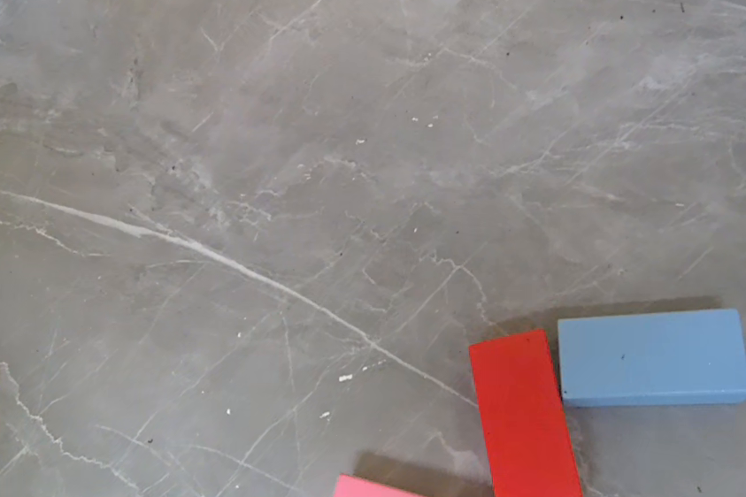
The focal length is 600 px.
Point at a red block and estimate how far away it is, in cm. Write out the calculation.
Location: (536, 477)
Edge pixels: (483, 430), (564, 415)
Size in the image = sqrt((564 - 483)**2 + (430 - 415)**2) = 82 px
Real size ~ 2.9 cm
Distance from the camera = focal length * real size / size in the image = 600 * 2.9 / 82 = 21.2 cm
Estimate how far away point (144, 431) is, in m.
0.289
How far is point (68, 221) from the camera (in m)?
0.354
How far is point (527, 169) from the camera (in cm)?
27.1
